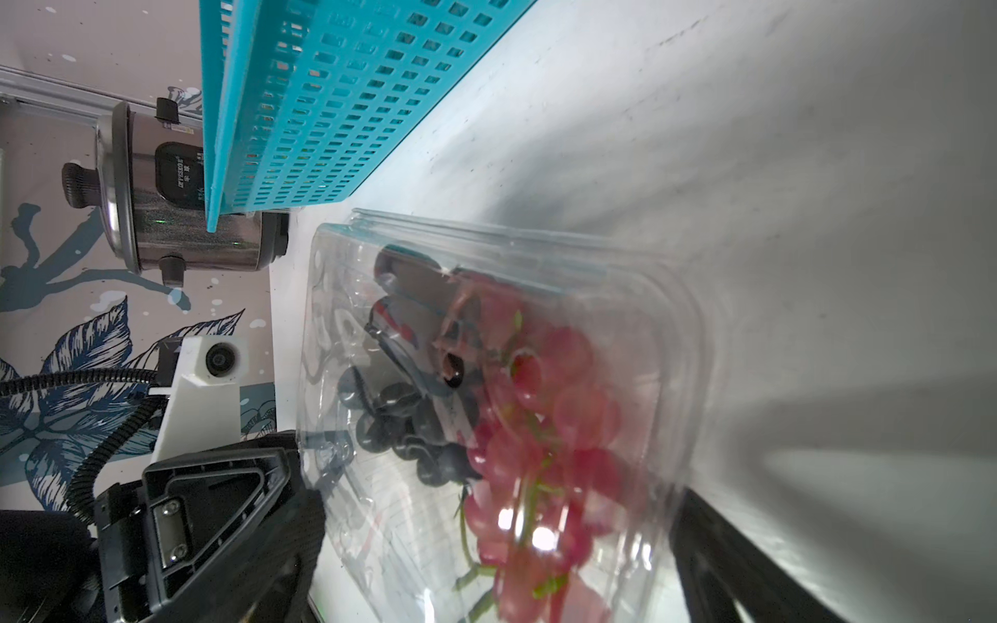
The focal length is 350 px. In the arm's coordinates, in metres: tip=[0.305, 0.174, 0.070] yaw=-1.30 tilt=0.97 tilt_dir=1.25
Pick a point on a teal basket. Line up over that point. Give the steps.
Teal basket: pixel (323, 79)
Where the gripper would land: (615, 454)
Gap right in the picture ≈ -0.099 m
Gap up in the picture ≈ 0.148 m
Picture right, in the arm's axes = (cos(yaw), sin(yaw)) = (cos(-1.30), sin(-1.30)) = (0.267, -0.964)
Picture up, in the arm's axes = (-sin(yaw), cos(yaw)) = (0.964, 0.267)
Move = gap right × picture right + gap up × picture up = -0.099 × (0.267, -0.964) + 0.148 × (0.964, 0.267) = (0.116, 0.135) m
Target = tip + move = (0.305, 0.174) + (0.116, 0.135) = (0.421, 0.309) m
Length of the move = √(0.116² + 0.135²) = 0.178 m
Lined up before moving (within 0.02 m)? 0.178 ≥ 0.02, so no
